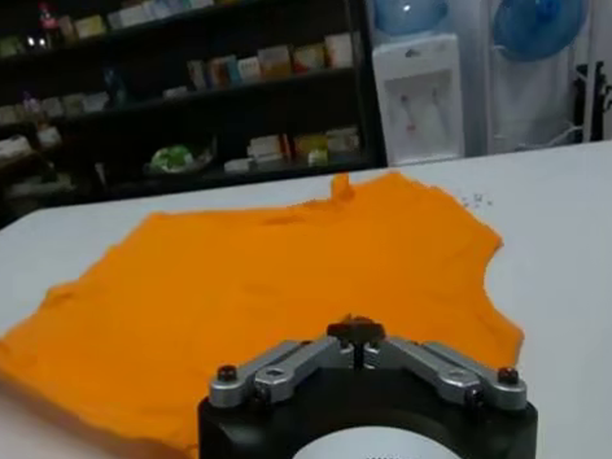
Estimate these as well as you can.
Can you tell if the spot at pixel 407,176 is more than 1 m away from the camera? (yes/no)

no

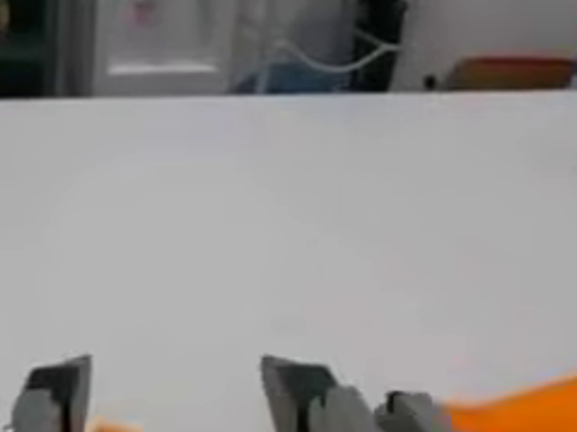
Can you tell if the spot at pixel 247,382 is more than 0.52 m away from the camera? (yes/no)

no

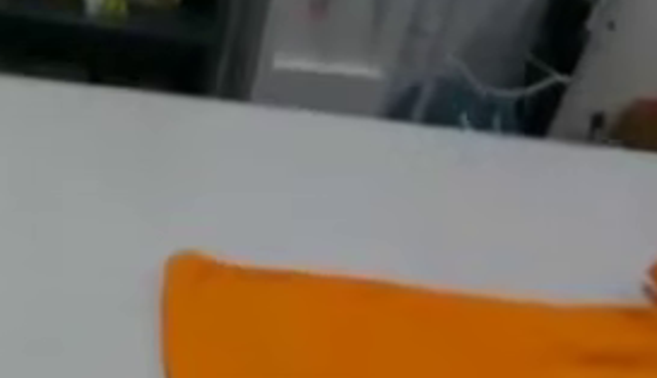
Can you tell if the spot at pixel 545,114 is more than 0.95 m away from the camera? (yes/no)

yes

